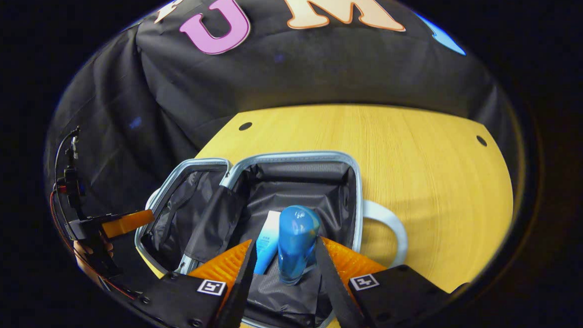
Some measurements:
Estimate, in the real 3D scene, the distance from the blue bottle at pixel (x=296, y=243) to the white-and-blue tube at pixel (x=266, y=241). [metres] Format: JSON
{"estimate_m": 0.146}
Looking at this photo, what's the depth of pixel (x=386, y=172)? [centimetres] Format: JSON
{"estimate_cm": 29.9}
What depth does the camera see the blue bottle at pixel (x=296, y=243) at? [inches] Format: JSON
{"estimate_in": 4.5}
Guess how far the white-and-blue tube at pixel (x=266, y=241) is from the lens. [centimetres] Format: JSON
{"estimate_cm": 23.4}
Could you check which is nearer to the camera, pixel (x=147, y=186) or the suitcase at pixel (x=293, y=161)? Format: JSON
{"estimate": "suitcase at pixel (x=293, y=161)"}
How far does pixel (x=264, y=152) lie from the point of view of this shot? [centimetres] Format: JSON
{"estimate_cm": 43.9}
